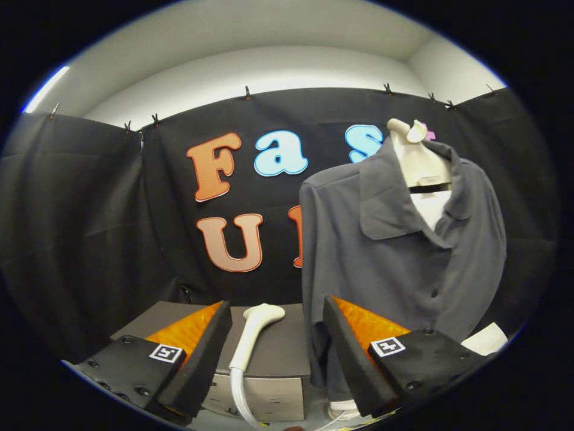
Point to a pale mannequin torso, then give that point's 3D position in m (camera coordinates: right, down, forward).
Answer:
[420,158], at (0.263, -0.127, 0.294)

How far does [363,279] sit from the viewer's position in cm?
29.3

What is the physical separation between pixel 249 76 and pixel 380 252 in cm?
148.1

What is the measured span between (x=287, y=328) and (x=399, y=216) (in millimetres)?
498

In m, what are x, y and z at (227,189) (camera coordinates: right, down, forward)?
(-0.321, -0.163, 1.004)

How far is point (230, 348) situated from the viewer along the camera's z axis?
0.386 m

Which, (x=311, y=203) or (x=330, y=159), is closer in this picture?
(x=311, y=203)

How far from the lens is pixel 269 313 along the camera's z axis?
544mm

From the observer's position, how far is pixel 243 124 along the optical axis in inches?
38.03

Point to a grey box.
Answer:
(283, 353)

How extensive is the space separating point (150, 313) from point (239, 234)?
26.67 inches

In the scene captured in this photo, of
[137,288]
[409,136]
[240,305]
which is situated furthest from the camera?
[240,305]

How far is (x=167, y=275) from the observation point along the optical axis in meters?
1.022

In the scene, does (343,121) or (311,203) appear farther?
(343,121)

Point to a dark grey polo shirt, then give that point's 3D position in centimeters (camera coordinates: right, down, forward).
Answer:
(396, 251), at (18.6, 6.9, 28.3)

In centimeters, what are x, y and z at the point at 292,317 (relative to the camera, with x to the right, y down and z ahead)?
(2.3, 39.8, 57.1)

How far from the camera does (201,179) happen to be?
0.995 meters

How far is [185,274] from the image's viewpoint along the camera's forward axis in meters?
1.078

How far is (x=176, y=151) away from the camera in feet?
3.160

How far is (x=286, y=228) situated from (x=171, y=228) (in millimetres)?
710
